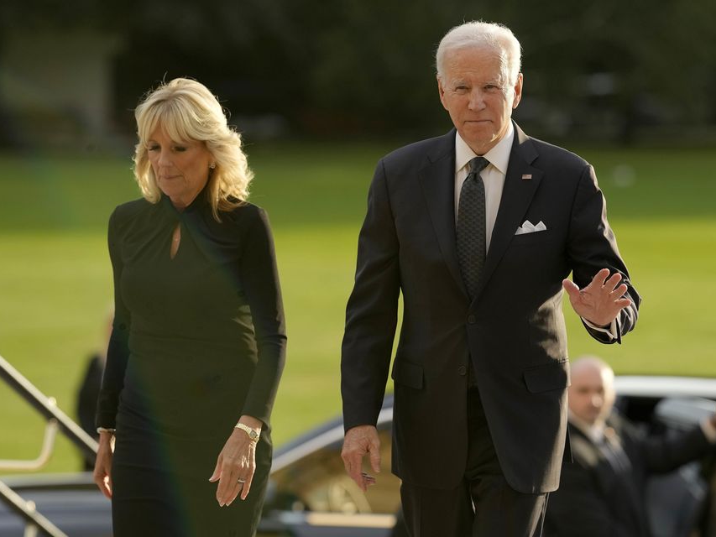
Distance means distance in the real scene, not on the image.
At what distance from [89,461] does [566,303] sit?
35.3 meters

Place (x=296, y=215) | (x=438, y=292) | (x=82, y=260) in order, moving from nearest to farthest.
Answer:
(x=438, y=292), (x=82, y=260), (x=296, y=215)

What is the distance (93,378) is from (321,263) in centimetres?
3745

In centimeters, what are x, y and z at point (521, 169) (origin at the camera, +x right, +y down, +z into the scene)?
(39, -24, 683)

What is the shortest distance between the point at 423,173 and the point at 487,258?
0.38m

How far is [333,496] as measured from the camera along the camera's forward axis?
13.5 meters

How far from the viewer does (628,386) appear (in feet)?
47.9

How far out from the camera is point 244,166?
7.56 meters

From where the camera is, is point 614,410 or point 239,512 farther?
point 614,410

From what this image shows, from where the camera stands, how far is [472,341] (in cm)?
673

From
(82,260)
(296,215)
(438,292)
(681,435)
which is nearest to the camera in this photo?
(438,292)

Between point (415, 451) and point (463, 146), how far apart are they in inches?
30.0

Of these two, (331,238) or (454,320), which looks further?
(331,238)

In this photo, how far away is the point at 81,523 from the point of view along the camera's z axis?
13.2 metres

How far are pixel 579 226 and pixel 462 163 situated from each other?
0.42m

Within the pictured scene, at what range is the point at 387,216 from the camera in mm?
6965

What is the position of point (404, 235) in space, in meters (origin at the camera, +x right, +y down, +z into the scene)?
(0.11, -0.08, 6.86)

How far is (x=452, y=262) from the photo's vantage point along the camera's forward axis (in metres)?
6.70

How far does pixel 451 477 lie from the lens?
6855 millimetres

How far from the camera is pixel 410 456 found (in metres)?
7.00

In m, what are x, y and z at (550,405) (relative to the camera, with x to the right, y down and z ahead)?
(0.46, 0.33, 6.85)

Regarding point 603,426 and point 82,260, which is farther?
point 82,260

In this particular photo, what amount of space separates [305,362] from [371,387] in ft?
96.8
